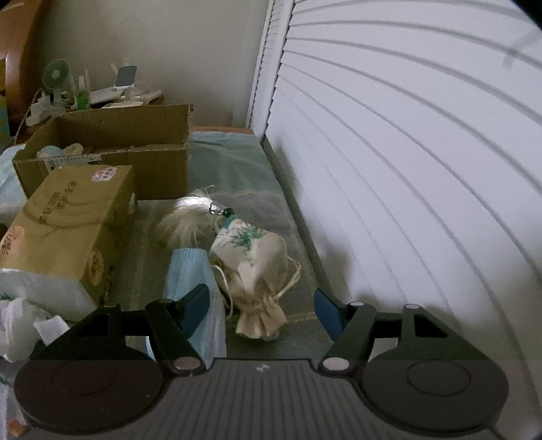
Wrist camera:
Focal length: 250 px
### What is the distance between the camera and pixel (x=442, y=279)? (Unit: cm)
Approximately 10.6 cm.

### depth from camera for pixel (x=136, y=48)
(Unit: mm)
638 mm or so.

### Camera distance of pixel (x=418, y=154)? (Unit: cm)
Around 12.2 cm.

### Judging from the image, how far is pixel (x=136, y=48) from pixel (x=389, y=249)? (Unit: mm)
Close to 994 mm.

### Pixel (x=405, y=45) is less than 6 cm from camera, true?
no

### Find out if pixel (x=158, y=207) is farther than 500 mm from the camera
no

